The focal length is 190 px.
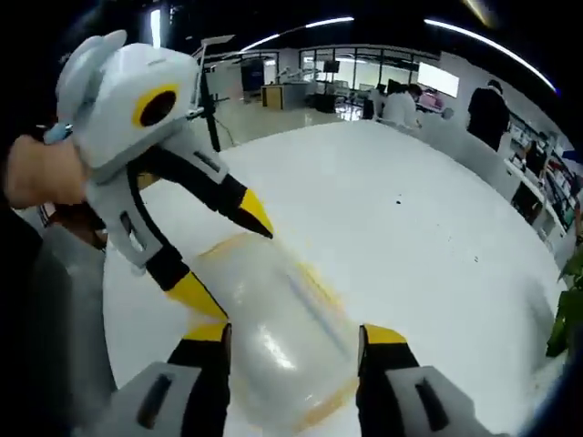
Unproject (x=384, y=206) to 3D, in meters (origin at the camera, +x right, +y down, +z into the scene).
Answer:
(0.176, -0.053, 0.334)

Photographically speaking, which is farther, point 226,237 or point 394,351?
point 226,237

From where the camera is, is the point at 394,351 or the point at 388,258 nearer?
the point at 394,351

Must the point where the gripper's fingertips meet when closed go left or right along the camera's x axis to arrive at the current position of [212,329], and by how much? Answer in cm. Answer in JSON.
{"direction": "left", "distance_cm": 5.6}

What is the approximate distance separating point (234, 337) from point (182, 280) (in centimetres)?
12.5

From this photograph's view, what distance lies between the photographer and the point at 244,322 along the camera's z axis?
0.669 feet

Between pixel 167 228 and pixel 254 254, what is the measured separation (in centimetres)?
20.8

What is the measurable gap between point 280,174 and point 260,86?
18.536 feet

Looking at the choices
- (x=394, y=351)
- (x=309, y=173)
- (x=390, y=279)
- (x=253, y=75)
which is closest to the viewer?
(x=394, y=351)

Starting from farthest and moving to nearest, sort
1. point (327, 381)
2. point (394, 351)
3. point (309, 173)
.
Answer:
1. point (309, 173)
2. point (327, 381)
3. point (394, 351)

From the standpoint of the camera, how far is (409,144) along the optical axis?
0.599m

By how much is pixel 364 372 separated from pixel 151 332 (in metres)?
0.265

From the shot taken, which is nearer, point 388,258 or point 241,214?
point 241,214

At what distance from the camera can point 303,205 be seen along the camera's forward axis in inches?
13.50

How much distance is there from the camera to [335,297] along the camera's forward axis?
221 millimetres

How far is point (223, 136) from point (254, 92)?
2.925 m

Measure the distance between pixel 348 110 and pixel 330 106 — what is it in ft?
1.527

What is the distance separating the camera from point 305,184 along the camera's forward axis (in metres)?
0.390

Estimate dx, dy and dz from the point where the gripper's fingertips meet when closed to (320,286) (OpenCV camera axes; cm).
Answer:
(2.3, 1.1, 10.6)

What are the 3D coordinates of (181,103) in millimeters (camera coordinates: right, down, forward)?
(-69, -82, 84)

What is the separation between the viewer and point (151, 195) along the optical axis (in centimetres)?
42.6

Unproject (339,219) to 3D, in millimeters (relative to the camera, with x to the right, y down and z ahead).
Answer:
(78, -24, 313)

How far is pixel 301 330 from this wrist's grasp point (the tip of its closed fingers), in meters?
0.087

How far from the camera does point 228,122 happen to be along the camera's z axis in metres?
3.710

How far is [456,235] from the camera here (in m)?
0.273

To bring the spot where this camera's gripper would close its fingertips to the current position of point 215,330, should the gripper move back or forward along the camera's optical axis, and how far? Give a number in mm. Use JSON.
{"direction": "back", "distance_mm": 39}

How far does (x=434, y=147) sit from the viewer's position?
61.7 cm
